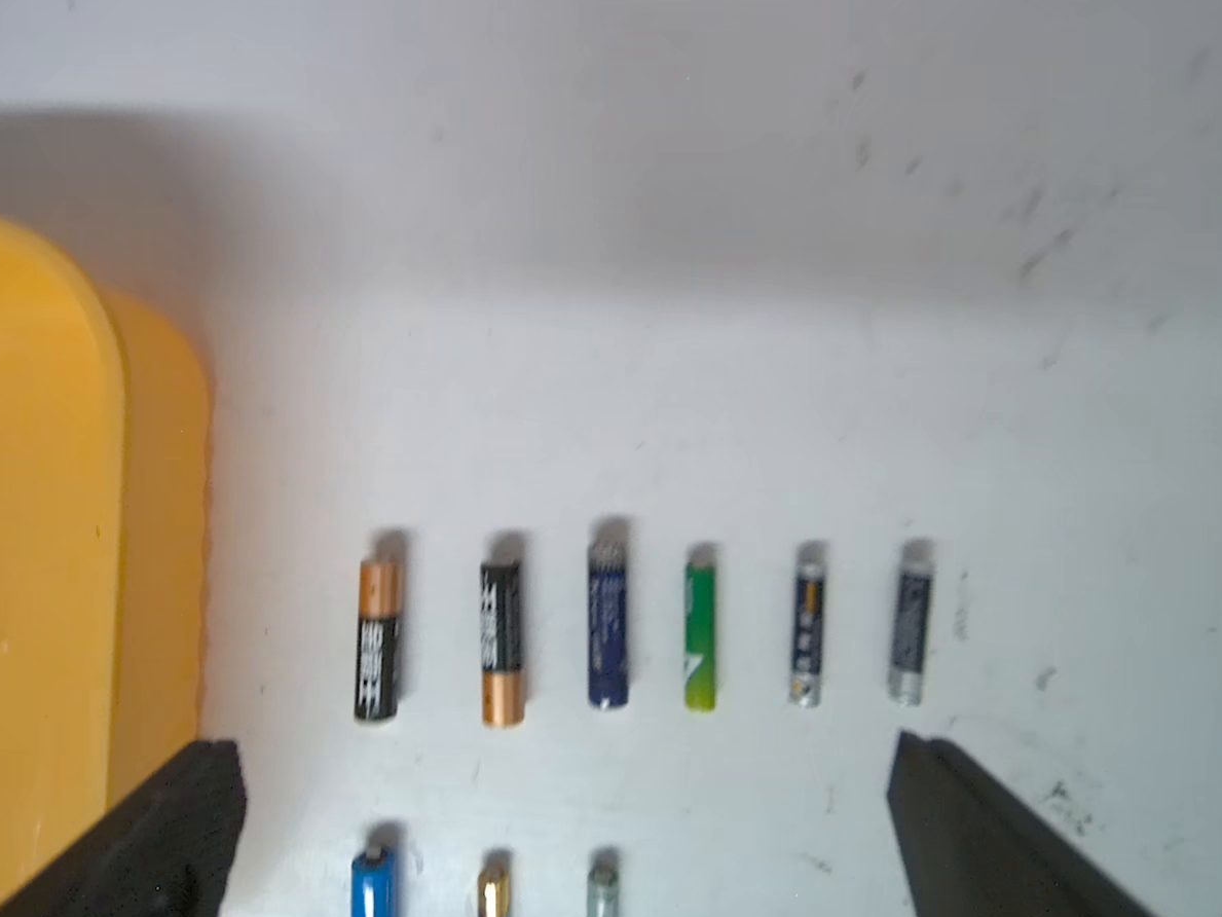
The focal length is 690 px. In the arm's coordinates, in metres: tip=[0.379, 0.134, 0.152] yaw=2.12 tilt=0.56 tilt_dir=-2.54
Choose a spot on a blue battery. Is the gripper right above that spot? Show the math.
Blue battery: at (603, 558)
Where the gripper would land: (574, 587)
Gap right in the image ~ 0.010 m
Gap up in the image ~ 0.010 m
Image right, in the arm's axes = (cos(yaw), sin(yaw)) = (cos(2.12), sin(2.12)) = (-0.522, 0.853)
Image up, in the arm's axes = (-sin(yaw), cos(yaw)) = (-0.853, -0.522)
Move = gap right * image right + gap up * image up = 0.010 * (-0.522, 0.853) + 0.010 * (-0.853, -0.522) = (-0.014, 0.003) m
New position = tip + move = (0.379, 0.134) + (-0.014, 0.003) = (0.365, 0.137) m
Length of the move = sqrt((-0.014)**2 + 0.003**2) = 0.014 m
Lined up (within 0.02 m)? 0.014 < 0.02, so yes
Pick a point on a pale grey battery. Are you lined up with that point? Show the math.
Pale grey battery: at (603, 884)
Where the gripper would land: (574, 587)
Gap right in the image ~ 0.010 m
Gap up in the image ~ -0.087 m
Image right, in the arm's axes = (cos(yaw), sin(yaw)) = (cos(2.12), sin(2.12)) = (-0.522, 0.853)
Image up, in the arm's axes = (-sin(yaw), cos(yaw)) = (-0.853, -0.522)
Move = gap right * image right + gap up * image up = 0.010 * (-0.522, 0.853) + (-0.087) * (-0.853, -0.522) = (0.069, 0.054) m
New position = tip + move = (0.379, 0.134) + (0.069, 0.054) = (0.448, 0.188) m
Length of the move = sqrt(0.069**2 + 0.054**2) = 0.088 m
Lined up (within 0.02 m)? 0.088 >= 0.02, so no
